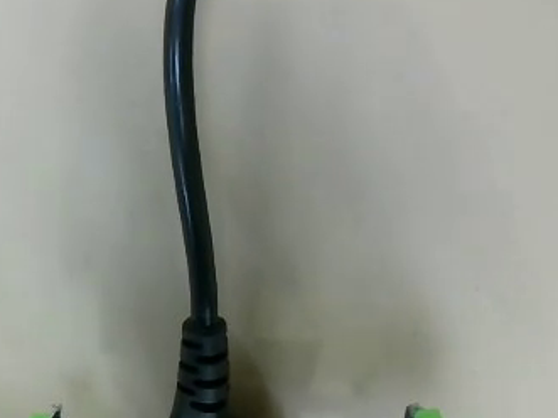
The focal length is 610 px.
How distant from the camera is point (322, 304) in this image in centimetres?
17.6

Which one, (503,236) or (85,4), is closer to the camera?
(85,4)

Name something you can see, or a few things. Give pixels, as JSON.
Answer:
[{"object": "cable", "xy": [189, 159]}]

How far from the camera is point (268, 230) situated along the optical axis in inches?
6.75

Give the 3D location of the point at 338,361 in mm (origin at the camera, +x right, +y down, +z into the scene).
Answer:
(18, 45, 178)

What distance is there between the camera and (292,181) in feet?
0.560

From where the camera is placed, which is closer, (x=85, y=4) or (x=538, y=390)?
(x=85, y=4)

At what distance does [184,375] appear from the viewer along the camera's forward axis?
0.150 m

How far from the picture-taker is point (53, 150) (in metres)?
0.162

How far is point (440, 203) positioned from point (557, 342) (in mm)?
65

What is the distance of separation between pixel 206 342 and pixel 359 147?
0.228ft

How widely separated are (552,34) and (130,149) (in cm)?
13.4

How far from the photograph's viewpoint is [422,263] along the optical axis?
0.178 m

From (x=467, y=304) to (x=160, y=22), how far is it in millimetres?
123

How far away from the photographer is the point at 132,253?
0.167 m

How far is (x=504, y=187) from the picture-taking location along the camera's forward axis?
0.179 meters

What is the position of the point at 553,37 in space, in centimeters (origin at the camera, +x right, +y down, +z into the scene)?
(8.8, -5.5, 17.6)
